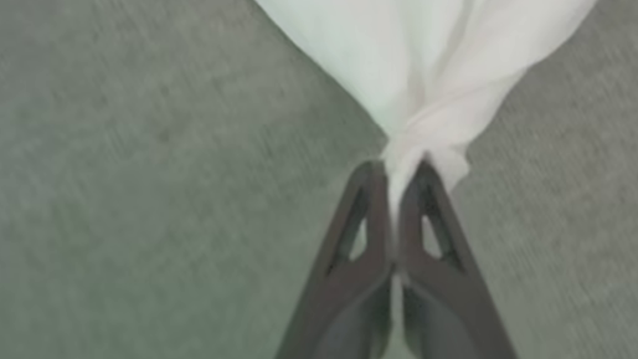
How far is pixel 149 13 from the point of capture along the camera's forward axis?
16.9 centimetres

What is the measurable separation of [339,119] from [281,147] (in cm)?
1.7

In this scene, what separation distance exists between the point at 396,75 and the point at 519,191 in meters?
0.052

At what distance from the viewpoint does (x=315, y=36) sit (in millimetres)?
147

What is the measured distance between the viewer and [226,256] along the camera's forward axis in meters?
0.168

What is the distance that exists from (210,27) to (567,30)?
0.095 metres

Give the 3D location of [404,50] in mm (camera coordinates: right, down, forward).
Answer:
(20, -30, 142)

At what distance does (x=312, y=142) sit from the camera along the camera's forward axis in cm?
16.7

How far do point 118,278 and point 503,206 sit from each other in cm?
10.2

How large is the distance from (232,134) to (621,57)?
0.111m

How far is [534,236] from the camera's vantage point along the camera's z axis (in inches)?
6.55

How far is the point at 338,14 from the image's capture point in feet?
0.474

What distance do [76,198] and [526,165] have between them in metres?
0.120

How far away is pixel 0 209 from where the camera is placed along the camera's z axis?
0.171 m

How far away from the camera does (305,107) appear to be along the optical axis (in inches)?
6.56

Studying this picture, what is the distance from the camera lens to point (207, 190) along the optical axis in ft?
0.552

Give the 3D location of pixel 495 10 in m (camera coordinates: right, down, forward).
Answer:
(0.042, -0.040, 0.139)

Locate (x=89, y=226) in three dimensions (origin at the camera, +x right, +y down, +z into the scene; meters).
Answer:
(-0.058, 0.011, 0.170)
